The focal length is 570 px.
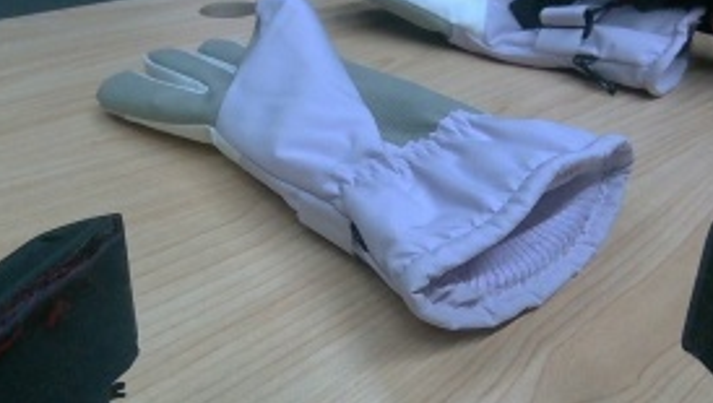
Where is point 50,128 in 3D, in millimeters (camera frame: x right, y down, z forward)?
(-154, -37, 285)

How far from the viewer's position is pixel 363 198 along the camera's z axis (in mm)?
182

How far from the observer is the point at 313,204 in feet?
0.65

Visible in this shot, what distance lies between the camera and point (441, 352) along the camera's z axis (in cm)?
16.7

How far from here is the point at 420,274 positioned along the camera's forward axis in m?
0.16

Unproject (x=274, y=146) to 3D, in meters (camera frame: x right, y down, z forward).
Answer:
(-0.030, -0.020, 0.208)

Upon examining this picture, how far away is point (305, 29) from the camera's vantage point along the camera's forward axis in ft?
0.81

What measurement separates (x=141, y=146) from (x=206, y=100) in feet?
0.15

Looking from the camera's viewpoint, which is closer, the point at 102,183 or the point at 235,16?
the point at 102,183

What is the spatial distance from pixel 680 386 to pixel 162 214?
18.8cm

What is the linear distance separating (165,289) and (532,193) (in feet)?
0.40

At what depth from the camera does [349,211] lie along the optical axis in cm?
18.4

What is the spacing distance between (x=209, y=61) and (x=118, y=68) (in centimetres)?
9.8

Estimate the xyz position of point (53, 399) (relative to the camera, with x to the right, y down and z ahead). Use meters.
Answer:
(-0.036, 0.023, 0.066)

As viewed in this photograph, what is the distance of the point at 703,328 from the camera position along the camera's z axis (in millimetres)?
87

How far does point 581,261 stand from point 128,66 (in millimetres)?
296

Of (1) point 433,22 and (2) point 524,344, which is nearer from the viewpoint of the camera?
(2) point 524,344

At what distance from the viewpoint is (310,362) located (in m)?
0.16

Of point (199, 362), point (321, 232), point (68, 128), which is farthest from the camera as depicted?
point (68, 128)

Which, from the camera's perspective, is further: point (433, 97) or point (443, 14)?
point (443, 14)

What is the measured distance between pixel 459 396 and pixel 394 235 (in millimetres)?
49

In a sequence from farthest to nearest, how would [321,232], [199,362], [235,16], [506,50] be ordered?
1. [235,16]
2. [506,50]
3. [321,232]
4. [199,362]

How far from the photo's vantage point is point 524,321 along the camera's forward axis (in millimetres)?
179
